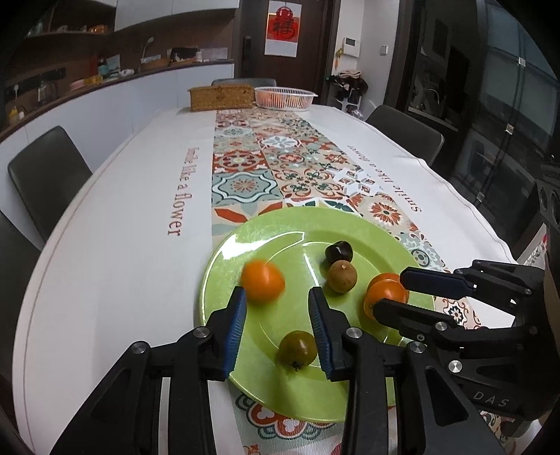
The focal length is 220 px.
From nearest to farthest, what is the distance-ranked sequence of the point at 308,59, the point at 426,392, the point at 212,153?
the point at 426,392
the point at 212,153
the point at 308,59

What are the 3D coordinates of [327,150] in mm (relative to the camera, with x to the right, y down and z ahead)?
(114, -197, 450)

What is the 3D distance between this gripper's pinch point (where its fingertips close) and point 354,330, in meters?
0.06

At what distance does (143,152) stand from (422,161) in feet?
2.50

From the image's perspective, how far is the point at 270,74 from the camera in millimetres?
1727

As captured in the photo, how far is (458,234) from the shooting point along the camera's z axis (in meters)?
0.28

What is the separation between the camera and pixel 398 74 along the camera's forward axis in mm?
1190

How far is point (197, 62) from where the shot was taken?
1.19m

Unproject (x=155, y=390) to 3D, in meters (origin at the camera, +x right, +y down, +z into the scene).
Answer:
(-0.045, 0.056, 0.055)

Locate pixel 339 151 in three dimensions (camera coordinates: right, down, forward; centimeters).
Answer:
(14.4, -20.2, 45.9)

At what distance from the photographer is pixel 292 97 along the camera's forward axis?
71.0 centimetres

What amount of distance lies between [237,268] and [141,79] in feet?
6.17

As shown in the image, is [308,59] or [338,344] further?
[308,59]

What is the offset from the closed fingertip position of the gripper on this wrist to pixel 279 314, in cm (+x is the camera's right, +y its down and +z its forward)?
(0.2, 2.9, 4.1)

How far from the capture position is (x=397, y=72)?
1185mm

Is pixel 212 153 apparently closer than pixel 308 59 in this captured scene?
Yes

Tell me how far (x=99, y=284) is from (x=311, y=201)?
11.55 inches

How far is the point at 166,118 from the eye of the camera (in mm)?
648

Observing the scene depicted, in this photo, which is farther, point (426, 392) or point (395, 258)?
point (395, 258)

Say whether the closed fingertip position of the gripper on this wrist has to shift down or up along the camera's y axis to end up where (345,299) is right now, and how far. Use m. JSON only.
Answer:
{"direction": "down", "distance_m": 0.022}

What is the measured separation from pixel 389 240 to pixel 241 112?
0.69m

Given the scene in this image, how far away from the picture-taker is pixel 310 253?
220 mm

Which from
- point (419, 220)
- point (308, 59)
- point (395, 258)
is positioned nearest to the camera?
point (395, 258)

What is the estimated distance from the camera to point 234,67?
53.11 inches

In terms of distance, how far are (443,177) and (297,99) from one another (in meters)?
1.15

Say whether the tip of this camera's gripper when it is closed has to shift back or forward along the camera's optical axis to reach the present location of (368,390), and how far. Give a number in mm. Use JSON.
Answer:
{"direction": "back", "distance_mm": 82}

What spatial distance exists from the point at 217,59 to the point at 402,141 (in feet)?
5.52
